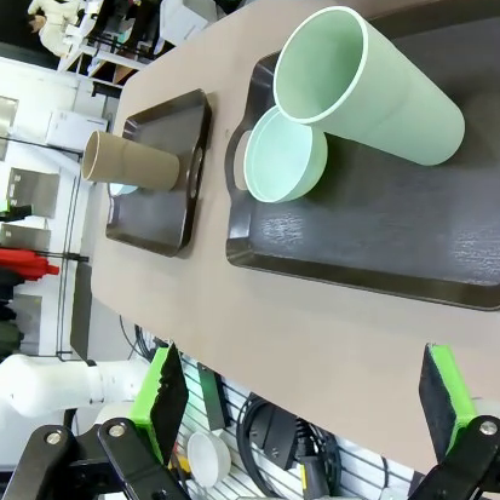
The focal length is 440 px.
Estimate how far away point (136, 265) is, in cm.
85.9
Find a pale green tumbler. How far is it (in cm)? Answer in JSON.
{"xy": [415, 116], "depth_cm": 30.6}
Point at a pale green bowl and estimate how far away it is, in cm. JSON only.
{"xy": [286, 155], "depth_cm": 47.5}
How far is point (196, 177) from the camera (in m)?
0.705
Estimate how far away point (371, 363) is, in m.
0.418
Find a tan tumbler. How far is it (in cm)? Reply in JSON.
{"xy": [114, 159], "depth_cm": 65.8}
